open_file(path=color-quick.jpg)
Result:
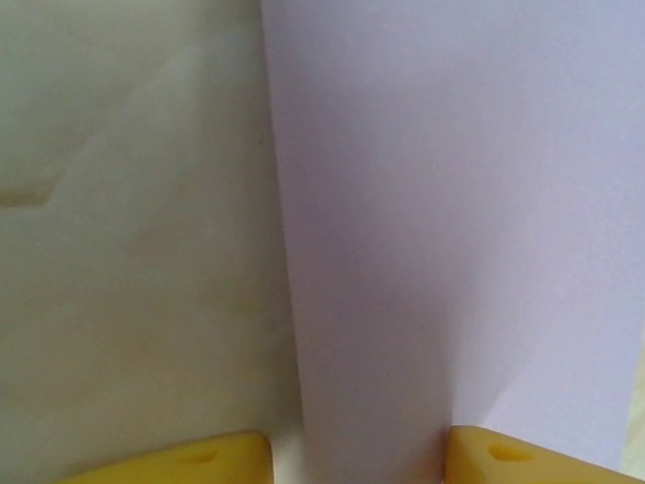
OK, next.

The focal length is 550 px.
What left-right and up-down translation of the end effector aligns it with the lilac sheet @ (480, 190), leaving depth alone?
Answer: Right: 2.1 centimeters, up: 4.1 centimeters
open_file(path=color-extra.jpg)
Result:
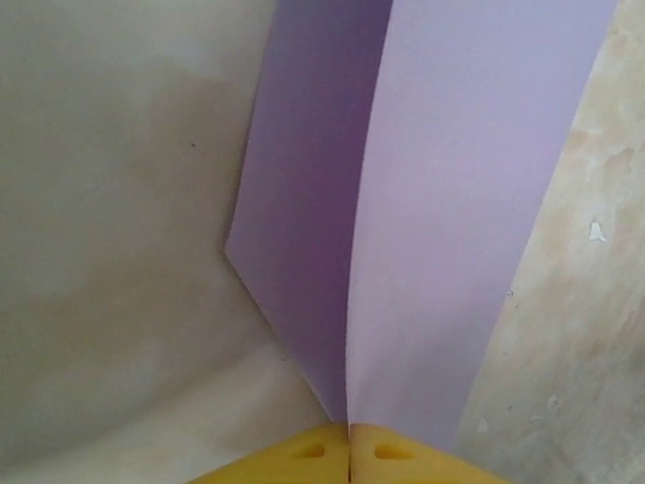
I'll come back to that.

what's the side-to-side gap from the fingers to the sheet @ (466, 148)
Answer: Right: 2.7 centimeters
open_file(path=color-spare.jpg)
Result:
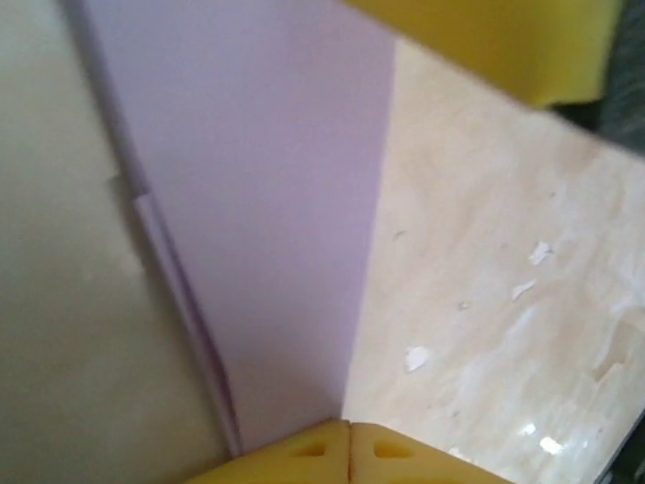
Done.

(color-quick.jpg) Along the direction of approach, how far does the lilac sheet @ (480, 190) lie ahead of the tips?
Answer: 1.6 centimeters
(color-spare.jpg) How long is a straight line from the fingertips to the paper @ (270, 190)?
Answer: 4.9 centimeters
